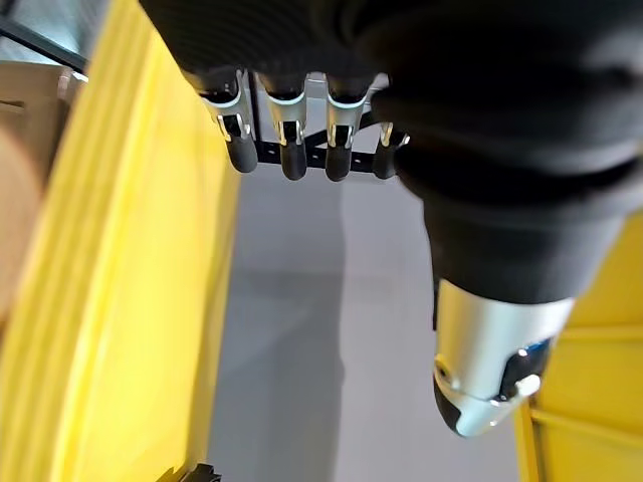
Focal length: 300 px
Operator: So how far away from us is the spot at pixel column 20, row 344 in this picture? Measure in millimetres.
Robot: 182 mm
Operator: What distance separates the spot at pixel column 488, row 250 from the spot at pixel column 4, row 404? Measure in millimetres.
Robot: 261 mm
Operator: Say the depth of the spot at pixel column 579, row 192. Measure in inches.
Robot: 2.1 in
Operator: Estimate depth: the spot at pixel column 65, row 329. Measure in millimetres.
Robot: 188 mm
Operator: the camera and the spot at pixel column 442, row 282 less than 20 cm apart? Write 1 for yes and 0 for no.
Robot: 1
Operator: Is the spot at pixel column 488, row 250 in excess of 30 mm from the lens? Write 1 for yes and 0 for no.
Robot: 1
